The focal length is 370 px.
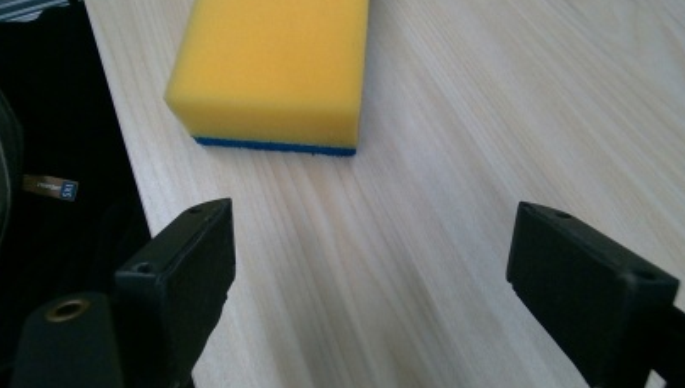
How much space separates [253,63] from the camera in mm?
133

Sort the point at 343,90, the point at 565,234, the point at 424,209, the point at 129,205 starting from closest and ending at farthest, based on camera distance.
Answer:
the point at 565,234 → the point at 343,90 → the point at 424,209 → the point at 129,205

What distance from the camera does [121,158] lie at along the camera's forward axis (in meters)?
0.267

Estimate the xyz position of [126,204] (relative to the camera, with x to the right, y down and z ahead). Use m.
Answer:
(-0.156, 0.007, 0.261)

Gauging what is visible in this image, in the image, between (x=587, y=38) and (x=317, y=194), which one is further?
(x=587, y=38)

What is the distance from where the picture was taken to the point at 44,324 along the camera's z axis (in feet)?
0.182

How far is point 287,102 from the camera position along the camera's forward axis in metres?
0.128

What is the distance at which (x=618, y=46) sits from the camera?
17.8cm

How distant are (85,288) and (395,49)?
23.4cm

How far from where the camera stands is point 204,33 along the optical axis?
137 millimetres

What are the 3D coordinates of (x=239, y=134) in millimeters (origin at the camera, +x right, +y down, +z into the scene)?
(-41, -24, 146)

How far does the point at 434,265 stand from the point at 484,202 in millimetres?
34

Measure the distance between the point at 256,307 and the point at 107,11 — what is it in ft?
0.550

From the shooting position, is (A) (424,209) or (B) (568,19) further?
(B) (568,19)

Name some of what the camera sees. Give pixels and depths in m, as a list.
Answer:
- sponge [272,65]: 0.132 m

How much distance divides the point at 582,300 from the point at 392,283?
0.076 meters

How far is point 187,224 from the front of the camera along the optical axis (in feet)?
0.255

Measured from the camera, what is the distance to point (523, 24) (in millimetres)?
182
